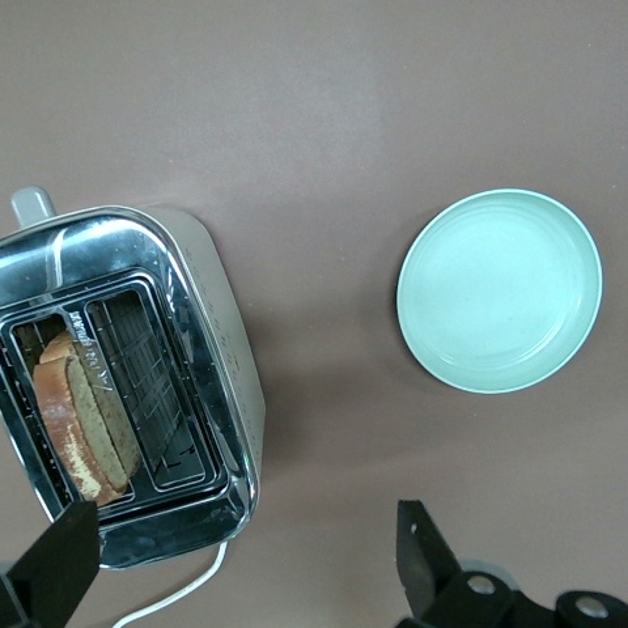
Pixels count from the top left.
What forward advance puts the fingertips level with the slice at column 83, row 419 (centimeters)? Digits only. 13.2
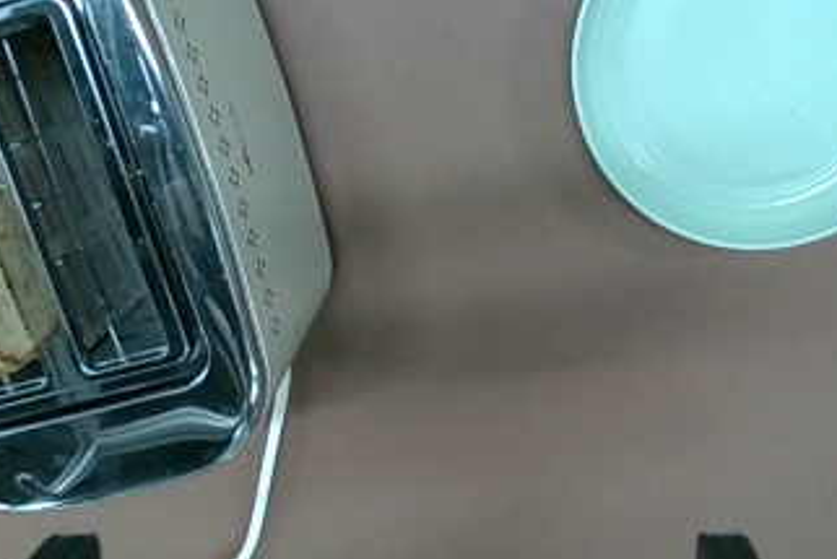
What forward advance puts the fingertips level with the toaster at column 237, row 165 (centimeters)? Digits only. 26.3
